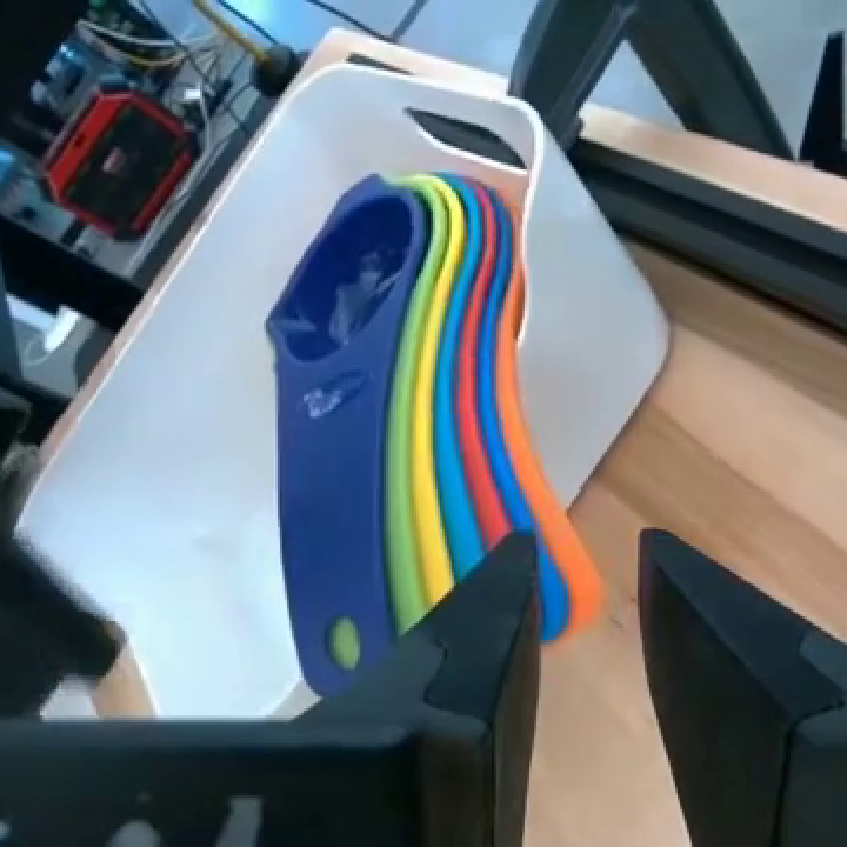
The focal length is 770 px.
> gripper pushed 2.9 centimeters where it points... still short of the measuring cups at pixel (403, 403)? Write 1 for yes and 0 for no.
1
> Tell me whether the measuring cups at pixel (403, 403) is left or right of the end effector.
left
